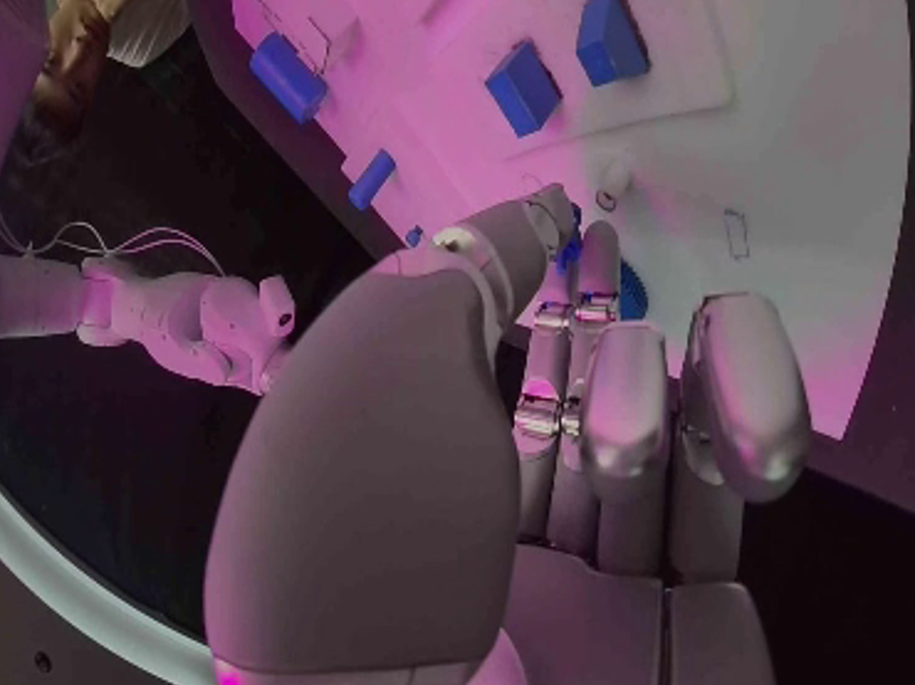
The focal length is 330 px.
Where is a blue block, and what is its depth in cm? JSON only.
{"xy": [520, 85], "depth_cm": 9.6}
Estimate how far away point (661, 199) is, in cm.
11.7
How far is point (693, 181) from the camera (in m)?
0.101
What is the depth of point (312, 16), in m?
0.130
